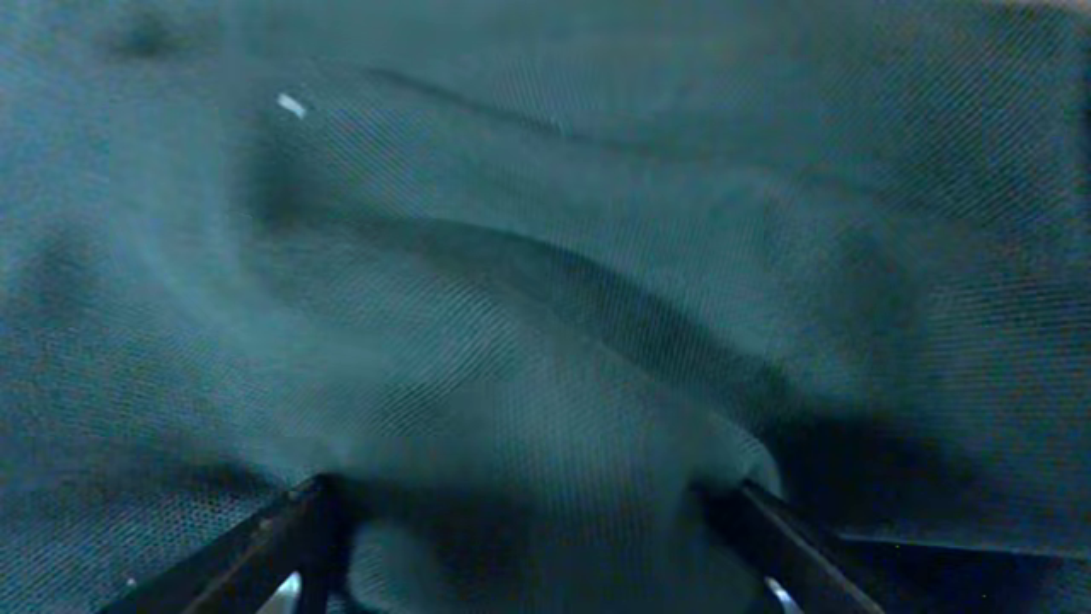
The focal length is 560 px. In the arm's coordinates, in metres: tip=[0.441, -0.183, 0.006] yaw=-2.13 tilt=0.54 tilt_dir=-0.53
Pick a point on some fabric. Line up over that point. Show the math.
Fabric: at (532, 261)
Going straight down, the gripper lands at: (539, 508)
Error right in the picture ≈ -0.002 m
Error up in the picture ≈ 0.043 m
Picture right, in the arm's axes = (cos(yaw), sin(yaw)) = (cos(-2.13), sin(-2.13)) = (-0.531, -0.848)
Picture up, in the arm's axes = (-sin(yaw), cos(yaw)) = (0.848, -0.531)
Move = error right · picture right + error up · picture up = -0.002 · (-0.531, -0.848) + 0.043 · (0.848, -0.531) = (0.038, -0.021) m
Goal = tip + move = (0.441, -0.183) + (0.038, -0.021) = (0.479, -0.204) m
Length of the move = √(0.038² + (-0.021)²) = 0.043 m
Already lined up (within 0.02 m)? 0.043 ≥ 0.02, so no
